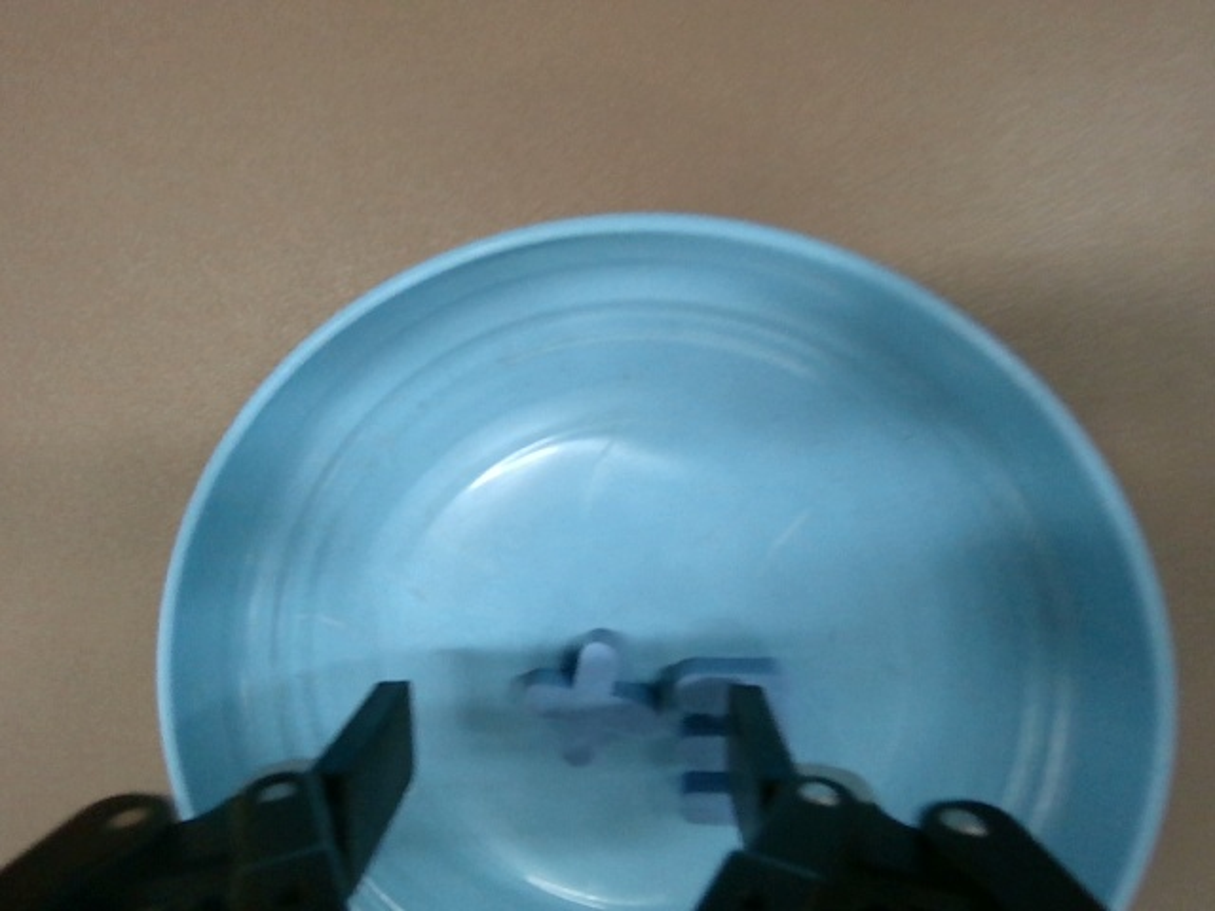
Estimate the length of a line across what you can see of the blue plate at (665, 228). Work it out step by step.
True span ≈ 18.6 cm
Edge pixels: (171, 562), (1151, 562)
Span in the image = 1151 − 171 = 980 px
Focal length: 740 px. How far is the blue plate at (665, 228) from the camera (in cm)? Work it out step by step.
Depth = focal length × true span / span in the image = 740 × 18.6 / 980 = 14.0 cm
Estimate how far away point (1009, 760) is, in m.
0.157
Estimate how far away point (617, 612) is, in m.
0.167
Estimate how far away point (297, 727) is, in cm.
17.3
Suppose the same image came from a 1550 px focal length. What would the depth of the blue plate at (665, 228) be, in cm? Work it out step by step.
Depth = focal length × true span / span in the image = 1550 × 18.6 / 980 = 29.4 cm
